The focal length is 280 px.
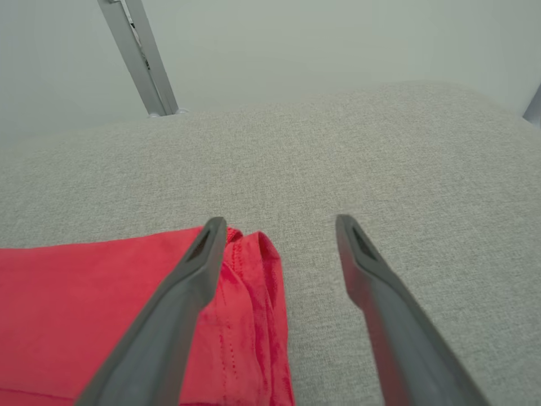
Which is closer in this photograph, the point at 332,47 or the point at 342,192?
the point at 342,192

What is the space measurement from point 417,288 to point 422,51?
2.107ft

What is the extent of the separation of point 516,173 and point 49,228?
40.2cm

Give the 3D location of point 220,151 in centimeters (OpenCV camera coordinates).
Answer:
(-5.1, -5.3, 28.5)

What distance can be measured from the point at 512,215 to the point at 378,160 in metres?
0.108

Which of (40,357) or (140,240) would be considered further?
(140,240)

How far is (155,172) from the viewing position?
269 mm

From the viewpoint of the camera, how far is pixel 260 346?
0.133m

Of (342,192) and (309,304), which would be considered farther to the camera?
(342,192)

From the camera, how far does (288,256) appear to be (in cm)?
19.2

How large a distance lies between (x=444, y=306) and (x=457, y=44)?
687 mm

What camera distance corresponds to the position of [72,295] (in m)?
0.171

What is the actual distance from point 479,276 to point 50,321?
26.3 centimetres

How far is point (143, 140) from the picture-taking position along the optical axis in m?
0.323

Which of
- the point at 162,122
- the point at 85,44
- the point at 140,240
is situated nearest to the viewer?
the point at 140,240

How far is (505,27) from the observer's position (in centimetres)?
58.8

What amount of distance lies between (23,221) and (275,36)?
0.536 meters

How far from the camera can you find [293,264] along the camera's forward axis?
0.616ft

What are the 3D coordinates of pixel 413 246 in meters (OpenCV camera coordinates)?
(0.099, 0.030, 0.191)

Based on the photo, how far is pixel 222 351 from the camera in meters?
0.123

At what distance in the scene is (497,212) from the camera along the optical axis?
8.11 inches

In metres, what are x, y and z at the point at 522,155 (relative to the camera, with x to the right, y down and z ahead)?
(0.236, -0.045, 0.253)

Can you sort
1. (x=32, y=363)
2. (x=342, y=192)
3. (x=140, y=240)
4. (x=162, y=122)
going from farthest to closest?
(x=162, y=122)
(x=342, y=192)
(x=140, y=240)
(x=32, y=363)
